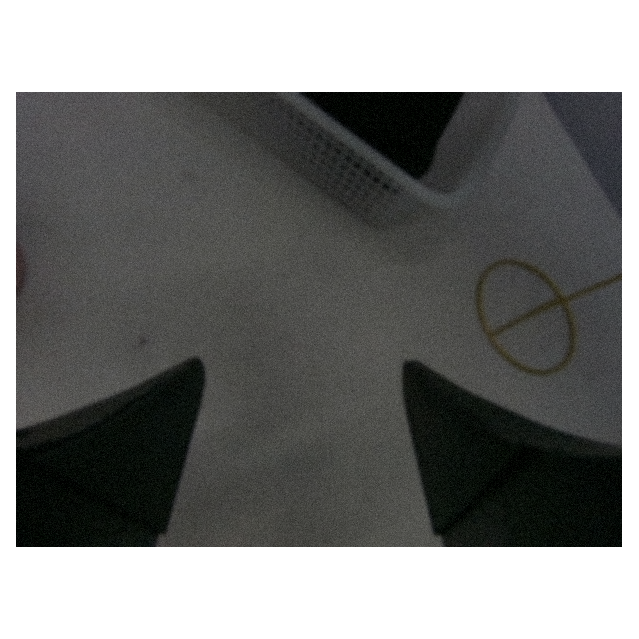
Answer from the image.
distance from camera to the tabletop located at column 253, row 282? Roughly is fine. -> 14in
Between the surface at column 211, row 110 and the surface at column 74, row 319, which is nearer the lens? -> the surface at column 74, row 319
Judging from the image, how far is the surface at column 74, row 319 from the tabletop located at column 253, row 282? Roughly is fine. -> 6in
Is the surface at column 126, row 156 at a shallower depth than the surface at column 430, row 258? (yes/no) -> yes
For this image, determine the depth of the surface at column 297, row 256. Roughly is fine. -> 15in
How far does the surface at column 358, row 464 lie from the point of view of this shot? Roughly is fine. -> 13in
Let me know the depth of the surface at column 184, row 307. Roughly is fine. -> 12in
